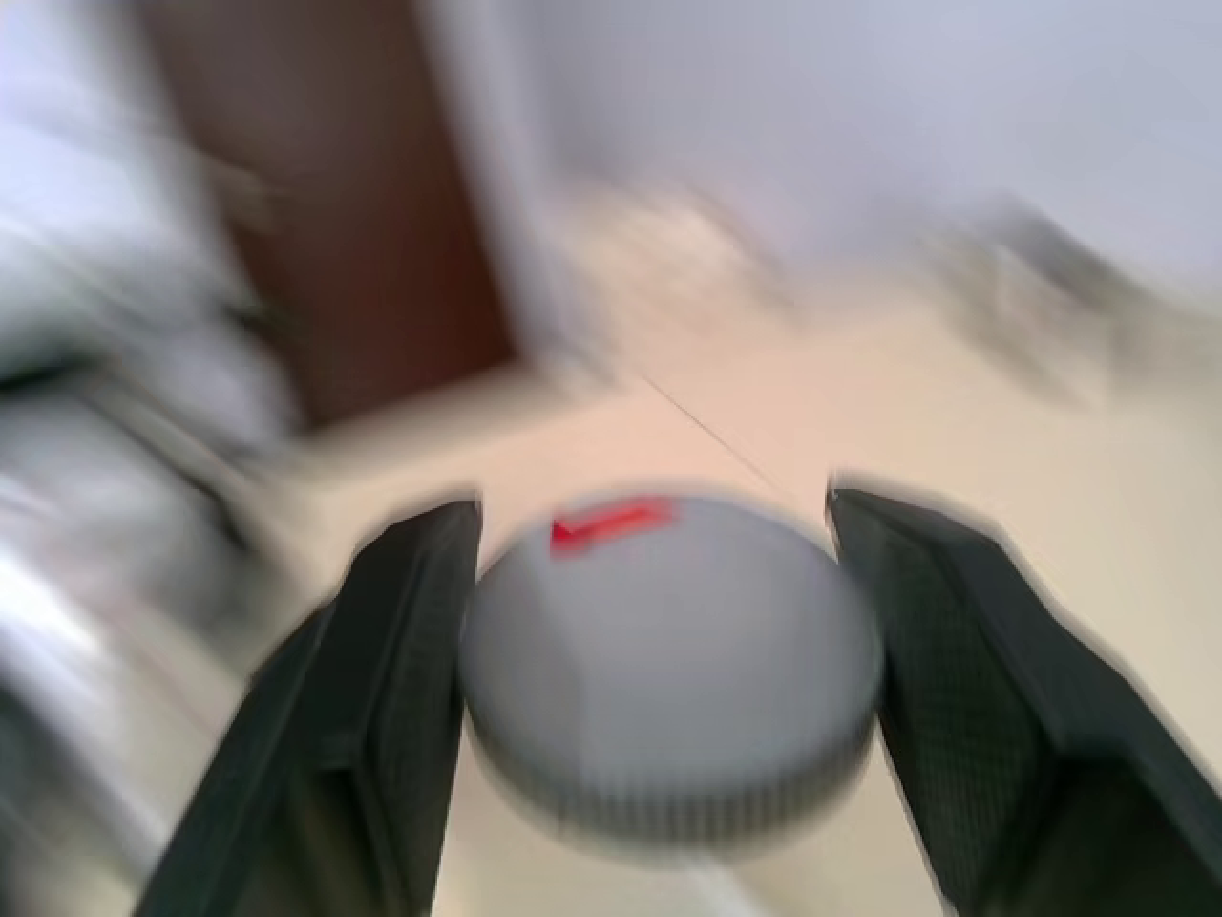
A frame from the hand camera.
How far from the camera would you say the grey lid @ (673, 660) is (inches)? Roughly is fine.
3 in
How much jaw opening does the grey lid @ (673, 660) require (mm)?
44 mm
